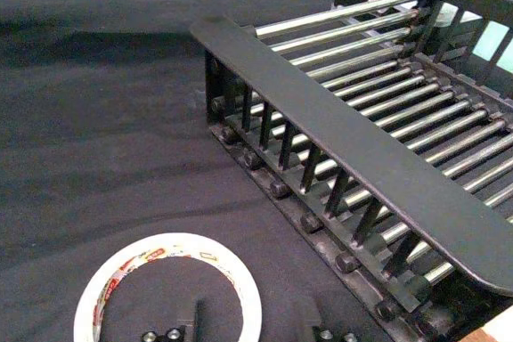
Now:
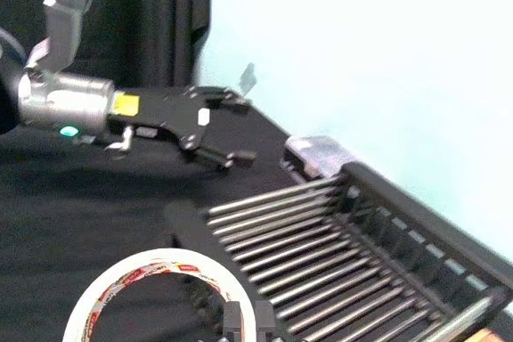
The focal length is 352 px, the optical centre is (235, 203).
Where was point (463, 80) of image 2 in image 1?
out of view
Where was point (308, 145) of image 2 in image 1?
out of view
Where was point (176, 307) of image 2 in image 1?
[222, 172]
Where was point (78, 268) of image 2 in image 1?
[92, 137]
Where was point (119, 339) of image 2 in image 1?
[153, 211]
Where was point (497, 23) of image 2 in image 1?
out of view
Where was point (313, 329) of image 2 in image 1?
hidden
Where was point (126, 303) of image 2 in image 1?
[156, 171]
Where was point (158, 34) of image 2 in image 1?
out of view
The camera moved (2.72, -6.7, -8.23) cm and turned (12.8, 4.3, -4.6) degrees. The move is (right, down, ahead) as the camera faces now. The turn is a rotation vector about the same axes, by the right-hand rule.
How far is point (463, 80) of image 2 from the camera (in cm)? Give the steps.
Match in image 1: out of view, so can't triangulate
Depth ≈ 40.1 cm
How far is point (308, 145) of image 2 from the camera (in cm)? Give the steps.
Match in image 1: out of view, so can't triangulate
Depth ≈ 56.0 cm
